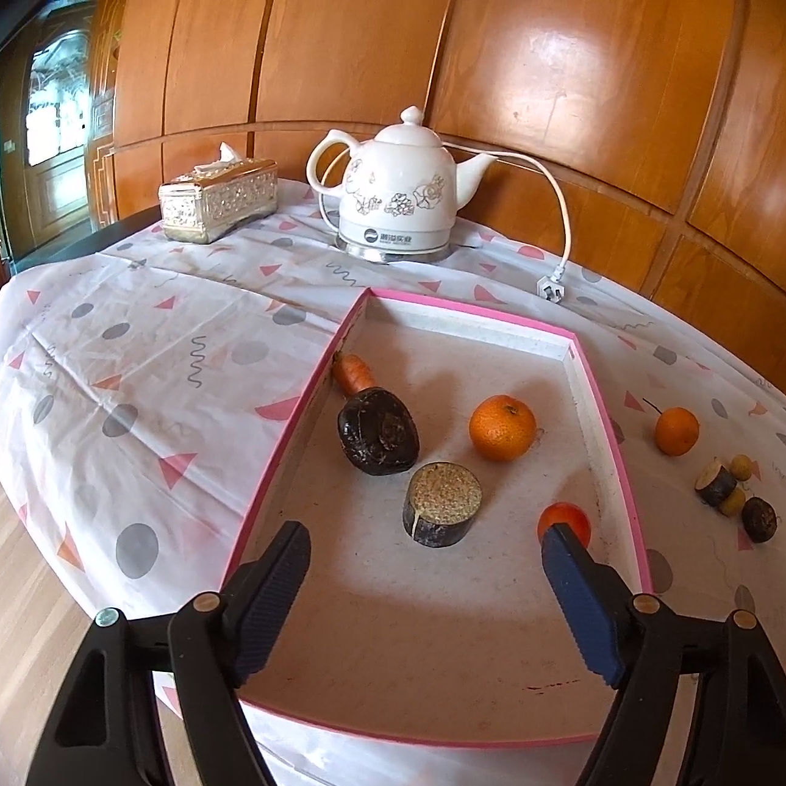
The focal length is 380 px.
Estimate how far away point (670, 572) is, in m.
0.188
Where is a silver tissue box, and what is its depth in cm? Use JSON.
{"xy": [206, 202], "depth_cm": 38.1}
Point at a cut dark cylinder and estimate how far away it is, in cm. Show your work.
Location: (443, 499)
Edge pixels: (425, 545), (456, 464)
Size in the image = √((456 − 425)² + (545 − 464)²) = 87 px
Physical size ≈ 4.2 cm
Depth = focal length × physical size ÷ size in the image = 380 × 4.2 ÷ 87 = 18.3 cm
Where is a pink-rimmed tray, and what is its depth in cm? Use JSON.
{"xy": [409, 642], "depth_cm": 14.3}
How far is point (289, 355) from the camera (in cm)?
26.9
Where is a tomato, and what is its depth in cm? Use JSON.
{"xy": [558, 513], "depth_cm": 17.8}
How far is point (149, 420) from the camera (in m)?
0.199
